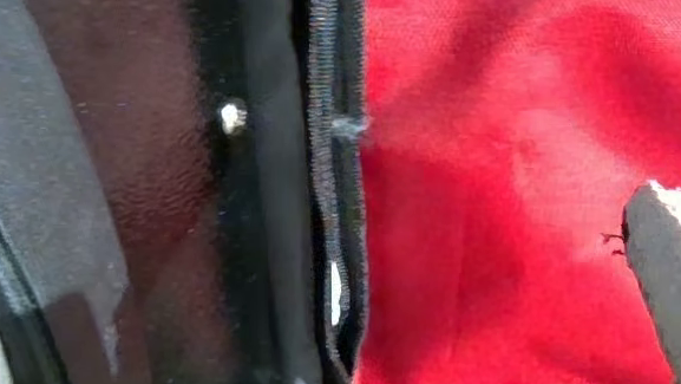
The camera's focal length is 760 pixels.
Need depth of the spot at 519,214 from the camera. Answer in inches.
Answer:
8.0 inches
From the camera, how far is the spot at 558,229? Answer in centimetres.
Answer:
20.5 centimetres
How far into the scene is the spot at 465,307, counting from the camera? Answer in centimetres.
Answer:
22.0 centimetres
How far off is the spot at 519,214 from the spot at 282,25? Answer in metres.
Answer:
0.078 metres
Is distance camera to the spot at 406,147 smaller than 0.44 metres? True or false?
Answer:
True
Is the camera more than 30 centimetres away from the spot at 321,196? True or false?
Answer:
False
